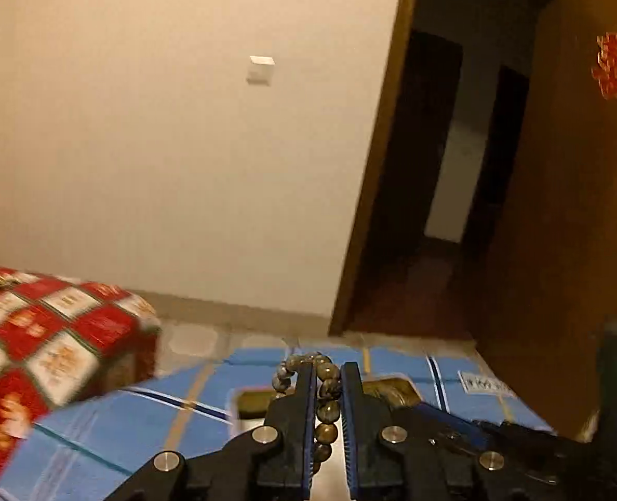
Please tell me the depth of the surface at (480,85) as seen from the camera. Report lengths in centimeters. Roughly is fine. Estimated at 246 centimeters.
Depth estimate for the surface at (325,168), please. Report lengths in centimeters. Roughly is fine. Close to 118 centimeters.
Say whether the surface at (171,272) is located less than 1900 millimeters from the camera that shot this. Yes.
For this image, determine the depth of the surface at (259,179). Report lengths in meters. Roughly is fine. I'd estimate 1.18 meters.
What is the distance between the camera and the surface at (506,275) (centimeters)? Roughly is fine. Looks like 134 centimeters.
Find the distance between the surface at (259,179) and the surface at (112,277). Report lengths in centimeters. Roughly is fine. That's roughly 82 centimeters.
